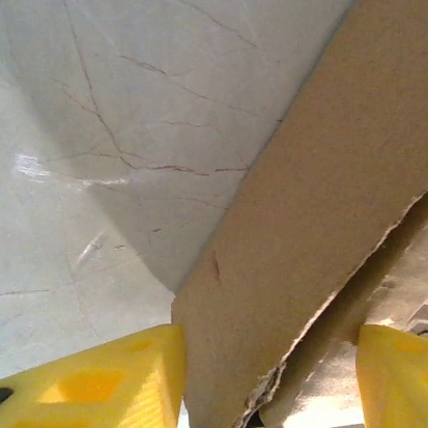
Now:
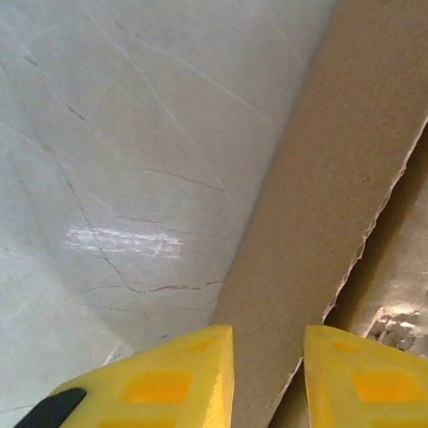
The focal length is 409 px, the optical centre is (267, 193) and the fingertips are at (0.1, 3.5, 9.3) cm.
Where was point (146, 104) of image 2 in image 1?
out of view
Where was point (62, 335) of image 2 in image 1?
[32, 211]
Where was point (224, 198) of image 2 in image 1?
[256, 58]
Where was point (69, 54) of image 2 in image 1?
out of view
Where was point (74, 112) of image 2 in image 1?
out of view
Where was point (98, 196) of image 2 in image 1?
[99, 20]
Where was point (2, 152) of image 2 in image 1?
out of view
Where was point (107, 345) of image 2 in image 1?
[87, 232]
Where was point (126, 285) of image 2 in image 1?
[120, 156]
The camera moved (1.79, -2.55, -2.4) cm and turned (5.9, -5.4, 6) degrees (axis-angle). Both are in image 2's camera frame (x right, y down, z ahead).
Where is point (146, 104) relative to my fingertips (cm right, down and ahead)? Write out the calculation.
Match in image 1: out of view, so can't triangulate
Depth: about 11.1 cm
Right of the camera = (x - centre x) * depth / focal length = (146 - 267) * 11.1 / 409 = -3.3 cm
Down from the camera = (y - centre y) * depth / focal length = (104 - 193) * 11.1 / 409 = -2.4 cm
Offset = (right, down, depth) - fingertips = (-3.3, -2.4, 11.1) - (0.1, 3.5, 9.3) = (-3.4, -5.9, 1.8) cm
Would closing now pinch that exact spot? no
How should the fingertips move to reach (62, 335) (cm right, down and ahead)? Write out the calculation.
Match in image 1: (32, 211)
Lens distortion: small
With the camera's turn undone = (32, 211) rotated by (-5.9, 5.4, -6) degrees = (83, 273)
Parallax in y = 273 - 335 = -62 px
Pixels from centre = 273 - 193 = 80 px
Depth = (focal length * move down - pixels from centre * move ahead) / parallax = (409 * (-2.55) - 80 * (-2.4)) / (-62) = (-1042.95 - (-192)) / (-62) = -850.95 / (-62) = 13.7 cm
Right of the camera = (x - centre x) * depth / focal length = (62 - 267) * 13.7 / 409 = -6.9 cm
Down from the camera = (y - centre y) * depth / focal length = (335 - 193) * 13.7 / 409 = 4.8 cm
Offset = (right, down, depth) - fingertips = (-6.9, 4.8, 13.7) - (0.1, 3.5, 9.3) = (-7.0, 1.3, 4.4) cm
Would closing now pinch that exact spot? no
